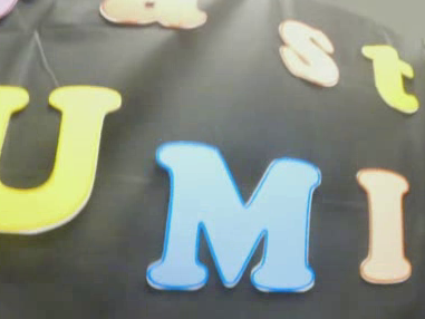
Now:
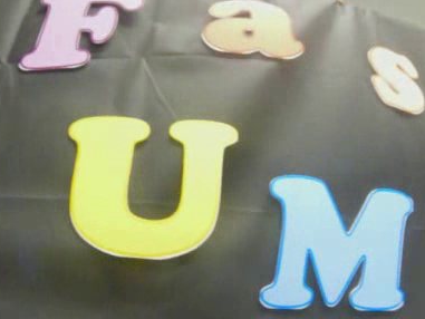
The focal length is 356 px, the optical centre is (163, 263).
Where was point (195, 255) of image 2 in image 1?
[73, 230]
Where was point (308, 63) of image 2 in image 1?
[211, 33]
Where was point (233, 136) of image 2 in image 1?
[116, 102]
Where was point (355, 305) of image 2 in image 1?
[257, 285]
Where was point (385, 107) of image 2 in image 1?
[293, 78]
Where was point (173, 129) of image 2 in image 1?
[53, 97]
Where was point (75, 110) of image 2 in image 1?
out of view
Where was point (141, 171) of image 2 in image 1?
[15, 140]
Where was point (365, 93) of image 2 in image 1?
[271, 63]
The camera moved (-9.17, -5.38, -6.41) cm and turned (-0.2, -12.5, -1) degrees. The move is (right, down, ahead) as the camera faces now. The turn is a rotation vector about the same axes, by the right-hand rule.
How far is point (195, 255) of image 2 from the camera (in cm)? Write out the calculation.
In image 1: (73, 230)
Lens distortion: too large to triangulate
Depth: about 70.0 cm
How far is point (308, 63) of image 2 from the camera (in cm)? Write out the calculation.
In image 1: (211, 33)
Lens distortion: too large to triangulate
Depth: about 67.8 cm
